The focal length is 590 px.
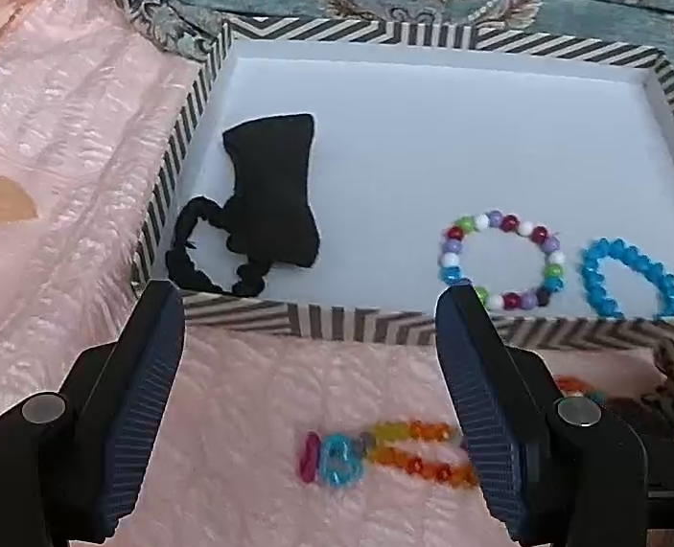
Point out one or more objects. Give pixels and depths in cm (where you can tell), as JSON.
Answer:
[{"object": "striped-rim tray", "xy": [411, 325], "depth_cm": 26.7}, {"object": "black bow hair tie", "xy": [269, 203]}, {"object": "blue bead bracelet", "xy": [632, 282]}, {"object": "multicolour bead bracelet", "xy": [502, 261]}]

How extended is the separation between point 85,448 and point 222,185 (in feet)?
0.936

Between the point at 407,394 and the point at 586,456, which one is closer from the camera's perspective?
the point at 586,456

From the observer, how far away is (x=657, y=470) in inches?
2.85

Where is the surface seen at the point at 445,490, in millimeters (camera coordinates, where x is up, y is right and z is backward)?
(-98, 48, -248)

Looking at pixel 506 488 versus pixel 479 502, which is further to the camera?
pixel 479 502

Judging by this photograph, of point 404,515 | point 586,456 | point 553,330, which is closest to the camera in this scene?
point 586,456

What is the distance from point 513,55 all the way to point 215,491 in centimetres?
34.2

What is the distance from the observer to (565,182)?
346 mm

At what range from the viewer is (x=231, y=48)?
39.7 centimetres

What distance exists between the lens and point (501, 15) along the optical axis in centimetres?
42.1

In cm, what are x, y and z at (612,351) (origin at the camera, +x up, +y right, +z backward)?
(-4.5, 14.3, -28.5)

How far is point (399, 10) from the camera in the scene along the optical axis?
43.2 centimetres

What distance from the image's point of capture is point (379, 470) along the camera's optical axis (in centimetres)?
25.4

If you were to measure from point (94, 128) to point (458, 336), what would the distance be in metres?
0.350

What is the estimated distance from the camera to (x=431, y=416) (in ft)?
0.885

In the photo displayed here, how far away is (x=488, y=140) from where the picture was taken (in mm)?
366

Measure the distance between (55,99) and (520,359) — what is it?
15.98 inches
